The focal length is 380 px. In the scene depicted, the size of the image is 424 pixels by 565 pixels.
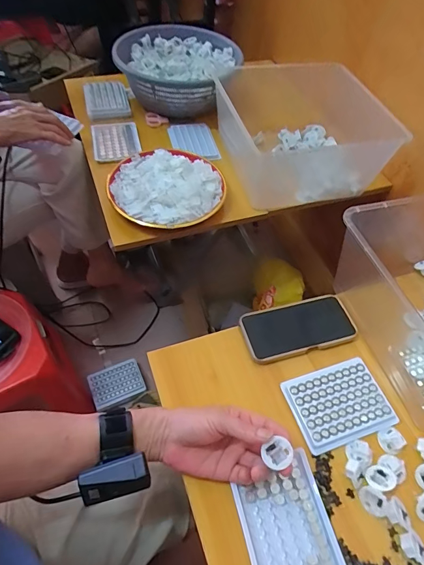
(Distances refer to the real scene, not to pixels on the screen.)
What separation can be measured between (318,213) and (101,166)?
2.455ft

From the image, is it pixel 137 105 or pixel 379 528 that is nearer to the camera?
pixel 379 528

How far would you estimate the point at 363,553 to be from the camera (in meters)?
0.40

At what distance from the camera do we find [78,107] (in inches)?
33.14

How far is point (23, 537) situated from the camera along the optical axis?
1.382ft

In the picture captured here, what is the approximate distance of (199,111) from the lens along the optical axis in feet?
2.56

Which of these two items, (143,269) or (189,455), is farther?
(143,269)

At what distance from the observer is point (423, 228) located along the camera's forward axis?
2.187ft

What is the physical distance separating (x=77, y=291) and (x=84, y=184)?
0.38m

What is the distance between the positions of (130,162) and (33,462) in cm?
49.4

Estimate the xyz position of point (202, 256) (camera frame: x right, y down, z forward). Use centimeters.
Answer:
(-3.1, -8.4, 122.7)

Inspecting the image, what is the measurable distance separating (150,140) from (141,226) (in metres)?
0.26

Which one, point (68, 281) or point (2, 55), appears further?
point (68, 281)

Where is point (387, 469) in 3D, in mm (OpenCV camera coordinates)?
(206, 219, 441)

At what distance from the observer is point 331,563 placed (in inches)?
15.51

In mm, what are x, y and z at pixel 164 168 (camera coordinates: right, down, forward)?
(-83, -197, 651)

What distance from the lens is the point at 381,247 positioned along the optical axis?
2.250 feet

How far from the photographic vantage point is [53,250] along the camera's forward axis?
1.18m

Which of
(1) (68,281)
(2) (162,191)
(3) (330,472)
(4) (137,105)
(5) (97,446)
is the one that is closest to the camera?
(5) (97,446)

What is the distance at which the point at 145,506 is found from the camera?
466mm

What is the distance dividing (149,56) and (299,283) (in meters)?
0.57

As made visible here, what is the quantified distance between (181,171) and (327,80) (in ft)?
1.39

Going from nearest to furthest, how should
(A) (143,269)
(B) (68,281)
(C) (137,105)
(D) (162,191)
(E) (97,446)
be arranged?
(E) (97,446) → (D) (162,191) → (C) (137,105) → (B) (68,281) → (A) (143,269)
